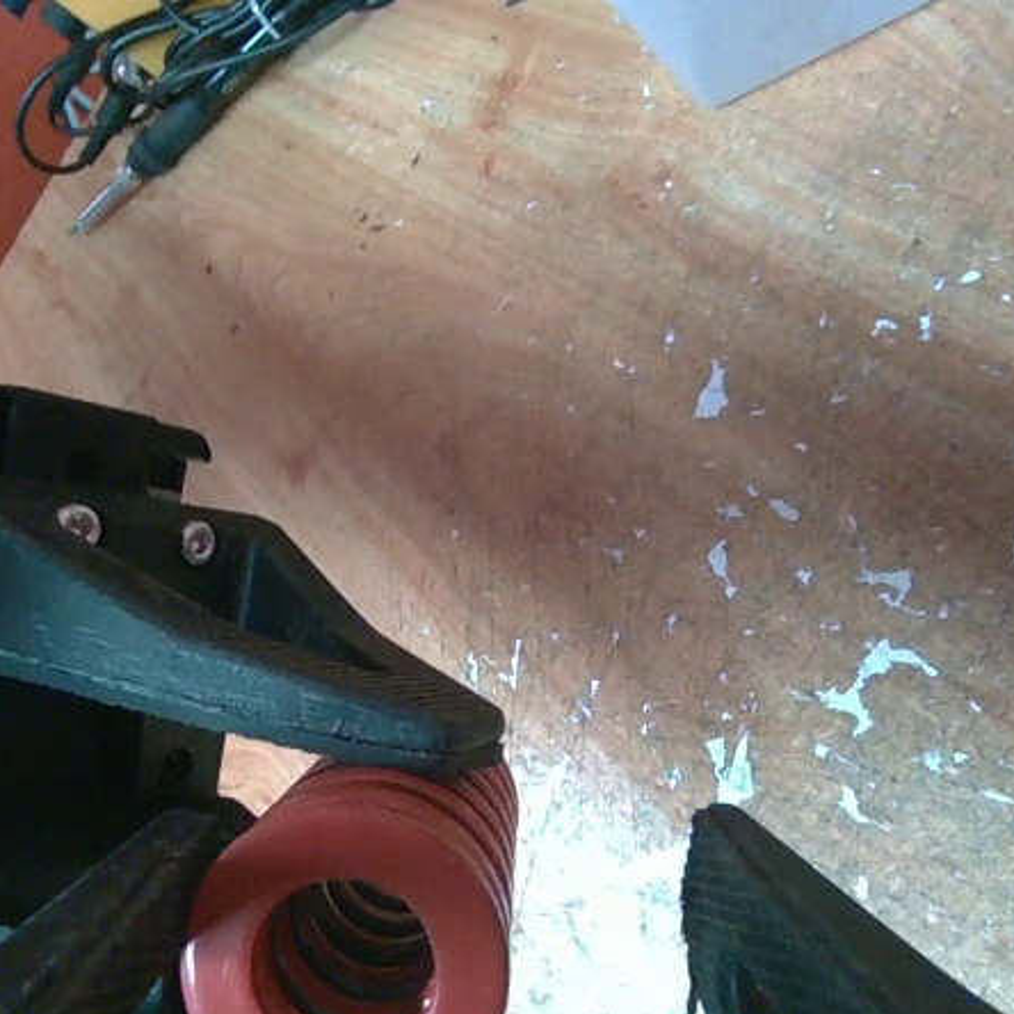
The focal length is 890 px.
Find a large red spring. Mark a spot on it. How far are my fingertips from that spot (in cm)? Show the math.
Where the fingertips would meet: at (455, 849), depth ≈ 9.6 cm
Large red spring: at (345, 964), depth ≈ 8.9 cm
Ahead = object depth − fingertip depth = 8.9 − 9.6 = -0.7 cm
Right of the fingertips ≈ -1.1 cm
Down from the fingertips ≈ 1.0 cm
Total distance = √(ahead² + right² + down²) = √((-0.7)² + (-1.1)² + 1.0²) = 1.6 cm
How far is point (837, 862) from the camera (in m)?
0.220
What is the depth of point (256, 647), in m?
0.101
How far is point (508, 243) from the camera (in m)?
0.331
